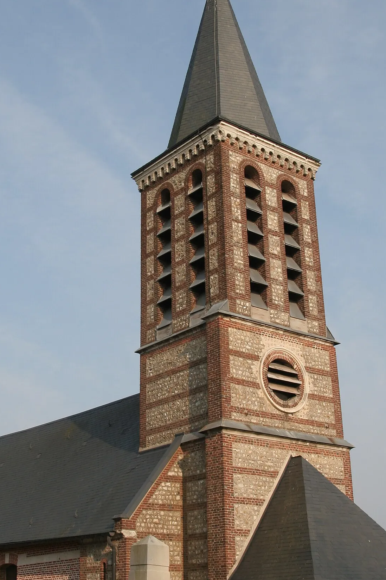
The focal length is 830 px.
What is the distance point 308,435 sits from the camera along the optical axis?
2100 cm

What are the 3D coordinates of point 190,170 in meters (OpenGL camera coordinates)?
(-0.08, 3.38, -23.42)

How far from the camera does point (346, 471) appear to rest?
2148 cm

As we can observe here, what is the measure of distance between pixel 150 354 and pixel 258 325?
3.36 m

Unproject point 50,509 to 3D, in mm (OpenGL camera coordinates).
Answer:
(-3938, -6047, -22673)

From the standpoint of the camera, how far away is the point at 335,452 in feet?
70.5

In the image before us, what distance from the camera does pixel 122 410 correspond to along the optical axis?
25512mm

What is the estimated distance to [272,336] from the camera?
21353mm

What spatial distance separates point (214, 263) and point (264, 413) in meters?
4.09

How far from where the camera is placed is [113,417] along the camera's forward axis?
84.5ft

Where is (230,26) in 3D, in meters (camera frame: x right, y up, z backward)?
(1.19, 8.39, -26.38)

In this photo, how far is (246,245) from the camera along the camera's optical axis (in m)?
22.0

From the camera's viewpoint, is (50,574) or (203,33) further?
(203,33)

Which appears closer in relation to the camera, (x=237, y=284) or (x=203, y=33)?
(x=237, y=284)

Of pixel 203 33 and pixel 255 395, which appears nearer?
pixel 255 395

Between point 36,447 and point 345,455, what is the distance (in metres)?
11.7

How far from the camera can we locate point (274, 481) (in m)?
19.6

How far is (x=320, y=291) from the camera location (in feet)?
76.3

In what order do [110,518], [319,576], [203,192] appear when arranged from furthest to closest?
[203,192], [110,518], [319,576]

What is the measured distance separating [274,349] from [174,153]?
6588 mm

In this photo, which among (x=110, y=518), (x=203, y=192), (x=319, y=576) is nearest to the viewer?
(x=319, y=576)

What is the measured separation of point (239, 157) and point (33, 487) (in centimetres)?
1181

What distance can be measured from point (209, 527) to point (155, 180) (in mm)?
10549
